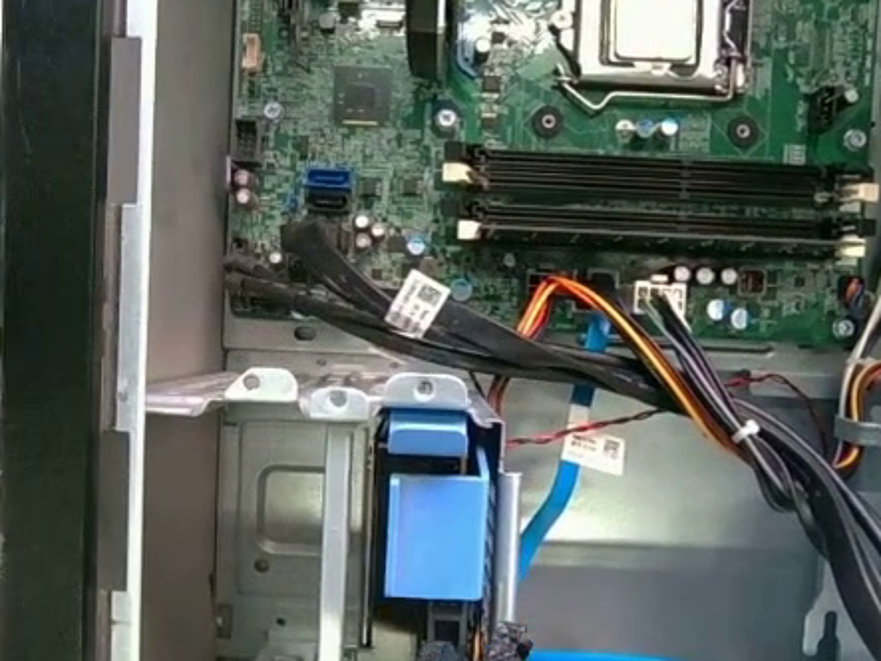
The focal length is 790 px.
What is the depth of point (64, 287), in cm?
14.6
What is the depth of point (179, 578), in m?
0.264
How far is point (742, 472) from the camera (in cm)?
32.4
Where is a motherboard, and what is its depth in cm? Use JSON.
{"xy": [512, 80], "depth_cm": 29.9}
